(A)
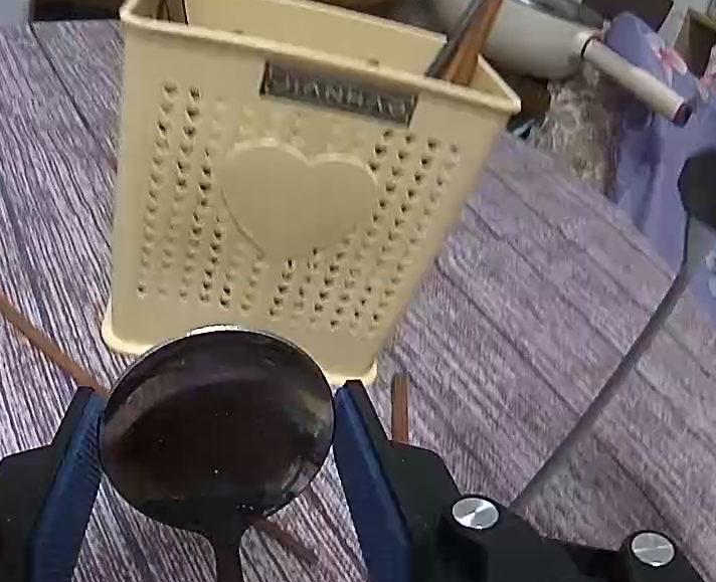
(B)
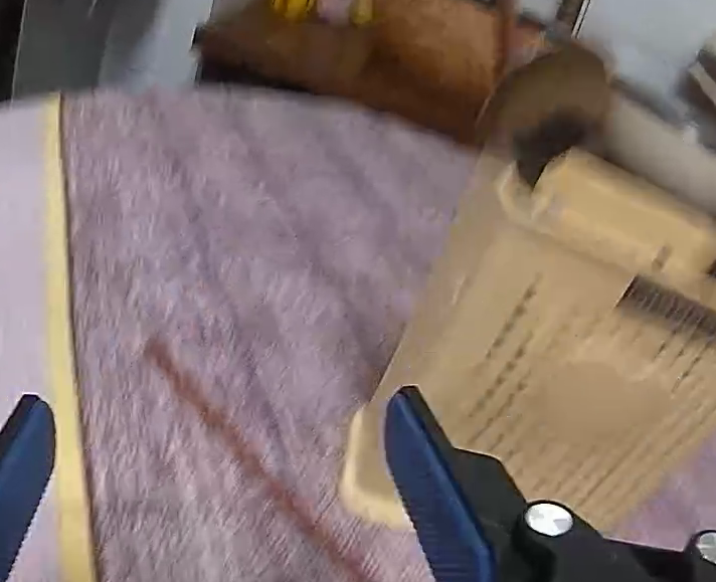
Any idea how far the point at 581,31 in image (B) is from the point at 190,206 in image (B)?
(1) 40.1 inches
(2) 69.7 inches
1
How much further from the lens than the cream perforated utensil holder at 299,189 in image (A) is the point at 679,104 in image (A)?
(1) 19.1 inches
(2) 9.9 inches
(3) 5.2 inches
1
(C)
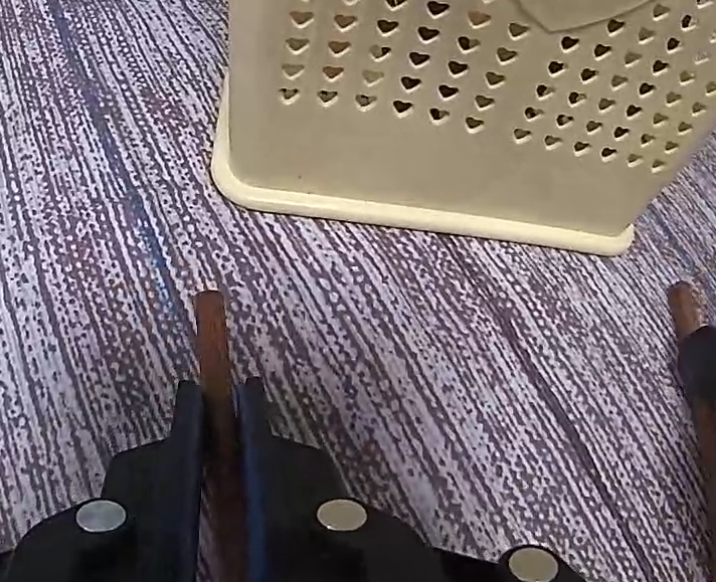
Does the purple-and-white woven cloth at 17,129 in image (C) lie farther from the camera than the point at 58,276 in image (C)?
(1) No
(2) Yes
2
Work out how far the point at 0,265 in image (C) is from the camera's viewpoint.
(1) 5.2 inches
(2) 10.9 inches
1
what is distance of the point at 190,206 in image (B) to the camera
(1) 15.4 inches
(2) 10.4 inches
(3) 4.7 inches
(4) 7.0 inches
1
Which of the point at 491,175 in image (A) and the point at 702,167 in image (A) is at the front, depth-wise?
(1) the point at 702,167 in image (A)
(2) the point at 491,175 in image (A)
1
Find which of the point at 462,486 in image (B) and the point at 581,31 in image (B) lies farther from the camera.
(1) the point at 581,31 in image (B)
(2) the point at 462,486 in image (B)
1
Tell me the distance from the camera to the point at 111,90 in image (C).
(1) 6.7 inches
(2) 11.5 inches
1
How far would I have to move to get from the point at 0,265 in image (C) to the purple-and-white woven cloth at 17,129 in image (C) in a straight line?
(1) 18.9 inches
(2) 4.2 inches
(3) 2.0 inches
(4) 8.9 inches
3
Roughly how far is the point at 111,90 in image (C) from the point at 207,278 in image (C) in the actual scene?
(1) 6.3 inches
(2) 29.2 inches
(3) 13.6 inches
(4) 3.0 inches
4
